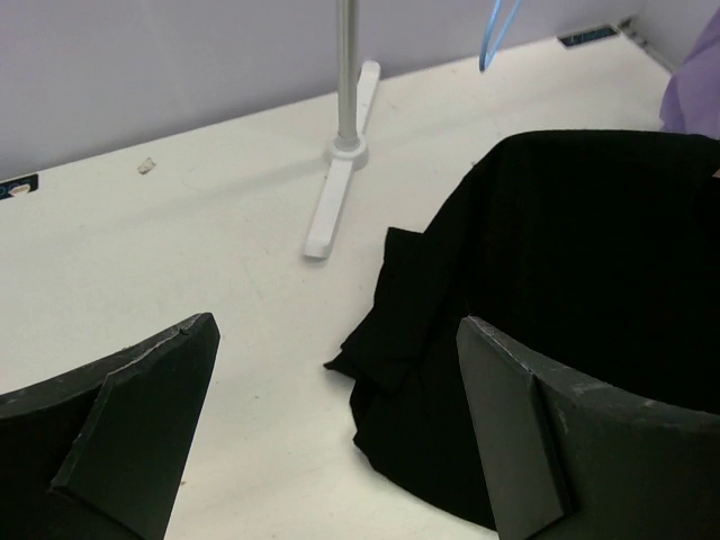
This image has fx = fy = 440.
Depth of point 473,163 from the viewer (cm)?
62.6 centimetres or so.
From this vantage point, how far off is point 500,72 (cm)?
Roughly 72.5 centimetres.
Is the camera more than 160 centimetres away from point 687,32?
no
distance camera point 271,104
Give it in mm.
Point 271,104 sits about 709 millimetres away.
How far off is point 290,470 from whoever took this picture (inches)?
That's 17.0 inches.
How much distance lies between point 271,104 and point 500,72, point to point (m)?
0.379 metres
